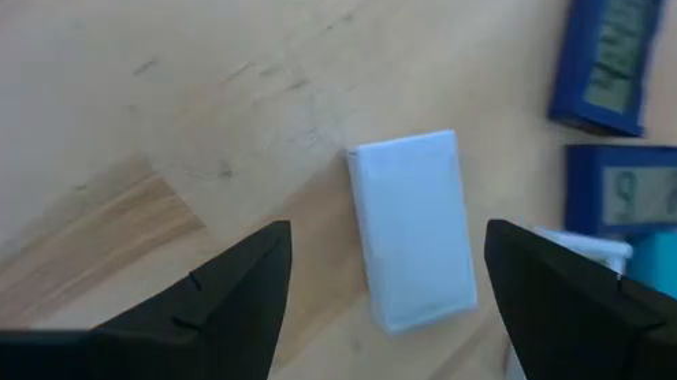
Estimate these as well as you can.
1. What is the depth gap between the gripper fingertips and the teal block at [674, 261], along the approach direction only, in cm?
Approximately 5.4 cm
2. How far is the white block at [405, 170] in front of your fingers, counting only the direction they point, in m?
Approximately 0.035 m
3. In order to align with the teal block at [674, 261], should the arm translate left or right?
Right
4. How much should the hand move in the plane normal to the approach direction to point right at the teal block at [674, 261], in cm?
11.8 cm to the right / 4.3 cm down
